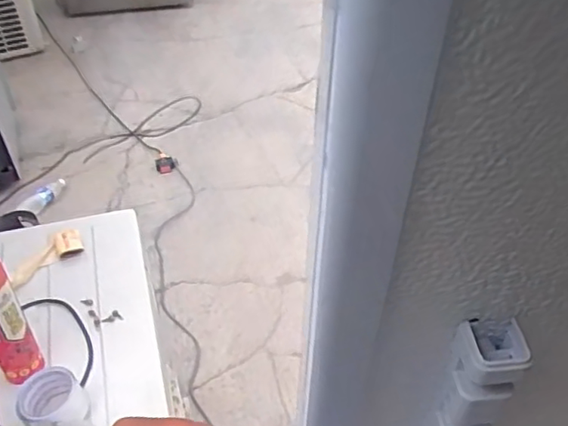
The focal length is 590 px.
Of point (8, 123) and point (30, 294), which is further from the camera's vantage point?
point (8, 123)

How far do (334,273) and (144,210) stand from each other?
225.4cm

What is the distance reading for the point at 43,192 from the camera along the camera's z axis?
7.436 ft

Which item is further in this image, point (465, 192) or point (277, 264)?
point (277, 264)

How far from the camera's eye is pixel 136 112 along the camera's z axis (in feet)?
9.30

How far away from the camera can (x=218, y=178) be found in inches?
98.83

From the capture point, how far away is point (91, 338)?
3.572ft

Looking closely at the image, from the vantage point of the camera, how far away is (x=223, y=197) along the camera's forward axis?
2.44 metres

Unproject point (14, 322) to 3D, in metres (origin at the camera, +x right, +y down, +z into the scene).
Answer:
(-0.417, 0.169, 0.921)

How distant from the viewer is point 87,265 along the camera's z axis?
1.21m

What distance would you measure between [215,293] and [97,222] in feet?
2.63

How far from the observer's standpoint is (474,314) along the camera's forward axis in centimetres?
20.7

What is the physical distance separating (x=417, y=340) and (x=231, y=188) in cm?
227.7

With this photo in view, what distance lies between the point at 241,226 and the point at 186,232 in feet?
0.70

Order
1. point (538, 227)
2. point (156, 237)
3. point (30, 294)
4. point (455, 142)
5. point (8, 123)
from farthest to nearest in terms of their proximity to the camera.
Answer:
1. point (8, 123)
2. point (156, 237)
3. point (30, 294)
4. point (538, 227)
5. point (455, 142)

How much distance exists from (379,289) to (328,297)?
0.060 ft

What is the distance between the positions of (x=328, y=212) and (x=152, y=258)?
206.4 cm

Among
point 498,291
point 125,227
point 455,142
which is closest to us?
point 455,142

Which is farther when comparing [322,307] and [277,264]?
[277,264]

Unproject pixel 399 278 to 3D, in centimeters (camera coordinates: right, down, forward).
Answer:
(3.7, 2.1, 18.8)

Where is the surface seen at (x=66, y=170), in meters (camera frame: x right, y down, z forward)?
(-0.922, -0.181, 2.520)

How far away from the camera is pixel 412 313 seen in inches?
7.94

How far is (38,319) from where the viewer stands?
1.15 meters
